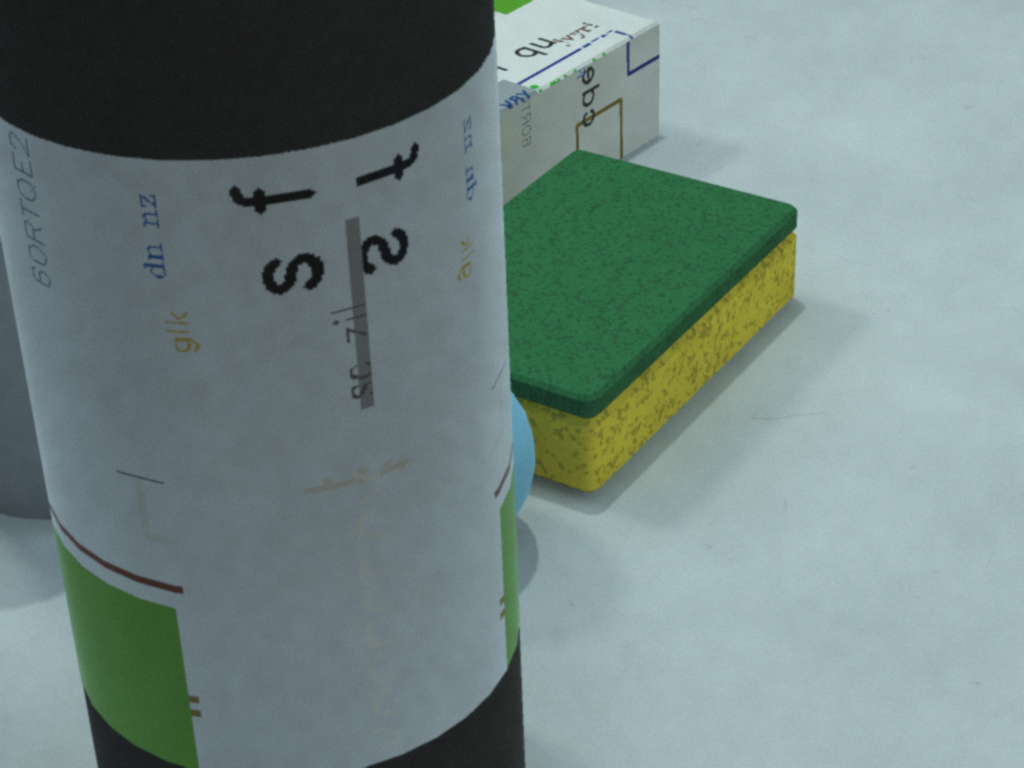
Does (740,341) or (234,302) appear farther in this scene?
(740,341)

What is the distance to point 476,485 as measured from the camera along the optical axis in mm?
346

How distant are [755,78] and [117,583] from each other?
360 millimetres

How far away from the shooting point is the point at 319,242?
304 millimetres

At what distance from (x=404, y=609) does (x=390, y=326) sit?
0.05 meters

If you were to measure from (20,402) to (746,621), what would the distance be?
6.12 inches

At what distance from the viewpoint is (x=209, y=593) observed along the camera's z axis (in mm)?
335

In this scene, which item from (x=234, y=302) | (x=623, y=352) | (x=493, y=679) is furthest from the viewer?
(x=623, y=352)

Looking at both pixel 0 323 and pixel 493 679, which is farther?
pixel 0 323

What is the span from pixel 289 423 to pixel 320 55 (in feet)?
0.18

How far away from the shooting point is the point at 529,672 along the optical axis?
1.427 ft

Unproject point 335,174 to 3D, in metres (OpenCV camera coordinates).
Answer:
(-0.024, -0.028, 0.300)

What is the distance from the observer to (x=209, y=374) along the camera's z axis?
0.31 m

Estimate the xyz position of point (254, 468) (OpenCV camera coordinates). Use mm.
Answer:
(-37, 12, 321)

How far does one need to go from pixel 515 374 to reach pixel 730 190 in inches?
3.75

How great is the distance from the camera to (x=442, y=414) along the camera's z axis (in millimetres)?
331

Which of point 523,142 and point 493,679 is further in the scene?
point 523,142

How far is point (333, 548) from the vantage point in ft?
1.09

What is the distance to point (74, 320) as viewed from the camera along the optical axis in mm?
316

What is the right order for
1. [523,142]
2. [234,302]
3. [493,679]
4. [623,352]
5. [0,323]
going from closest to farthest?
[234,302], [493,679], [0,323], [623,352], [523,142]

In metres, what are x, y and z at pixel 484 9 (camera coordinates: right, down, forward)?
(-0.004, -0.053, 0.314)

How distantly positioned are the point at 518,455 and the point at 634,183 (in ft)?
0.40

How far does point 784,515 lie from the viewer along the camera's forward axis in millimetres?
475
